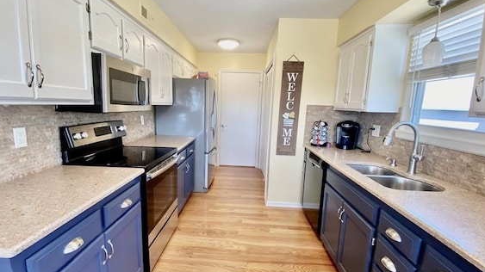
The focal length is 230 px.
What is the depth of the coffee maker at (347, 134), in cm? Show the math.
Opposite edges: (347, 120), (347, 149)
Physical size ≈ 34.7 cm
Apparent size = 149 - 120 = 29 px
Depth = focal length * physical size / apparent size = 230 * 34.7 / 29 = 275.2 cm
